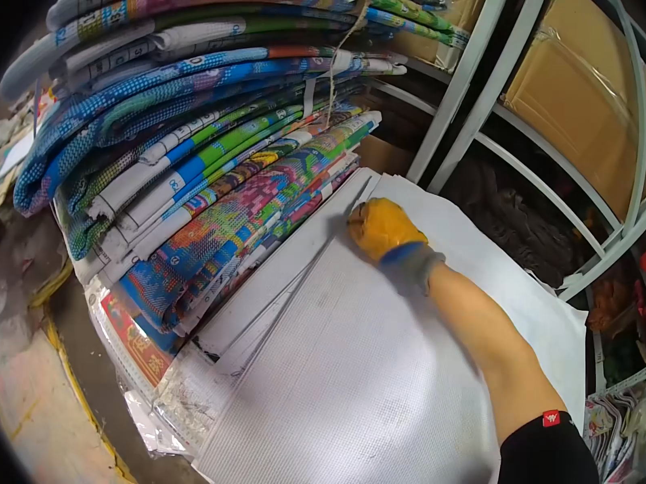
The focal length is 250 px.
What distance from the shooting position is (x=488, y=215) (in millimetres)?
410

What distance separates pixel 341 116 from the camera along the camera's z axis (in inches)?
15.45

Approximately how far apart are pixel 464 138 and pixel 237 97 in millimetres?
424

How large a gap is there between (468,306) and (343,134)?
29.4 centimetres

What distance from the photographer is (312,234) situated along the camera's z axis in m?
0.373

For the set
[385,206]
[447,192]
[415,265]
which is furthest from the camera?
[447,192]

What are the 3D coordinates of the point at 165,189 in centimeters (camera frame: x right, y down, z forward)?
(-14.4, -4.9, 19.1)

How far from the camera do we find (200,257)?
0.207m

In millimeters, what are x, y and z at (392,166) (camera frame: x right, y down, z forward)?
(156, -171, 529)

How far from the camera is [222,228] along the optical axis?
0.741 ft

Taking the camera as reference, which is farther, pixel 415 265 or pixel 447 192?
pixel 447 192

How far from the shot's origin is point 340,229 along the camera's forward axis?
1.244 ft

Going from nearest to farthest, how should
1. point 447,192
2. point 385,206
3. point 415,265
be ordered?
1. point 415,265
2. point 385,206
3. point 447,192

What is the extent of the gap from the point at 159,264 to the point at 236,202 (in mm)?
101

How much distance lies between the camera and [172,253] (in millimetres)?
202

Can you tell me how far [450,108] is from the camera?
0.377 m

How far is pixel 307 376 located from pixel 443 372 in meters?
0.160

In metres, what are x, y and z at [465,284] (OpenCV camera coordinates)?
(0.152, 0.045, 0.233)

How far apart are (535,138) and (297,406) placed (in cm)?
61.7

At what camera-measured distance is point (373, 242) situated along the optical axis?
29.1 centimetres

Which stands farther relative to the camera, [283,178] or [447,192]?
[447,192]

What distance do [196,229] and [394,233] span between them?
21.3cm

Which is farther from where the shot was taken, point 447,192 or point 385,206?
point 447,192
